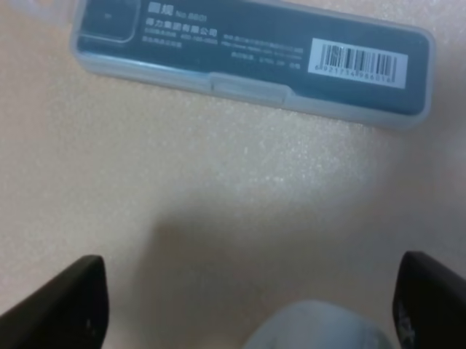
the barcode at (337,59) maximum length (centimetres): 3
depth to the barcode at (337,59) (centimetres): 14
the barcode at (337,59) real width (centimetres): 1
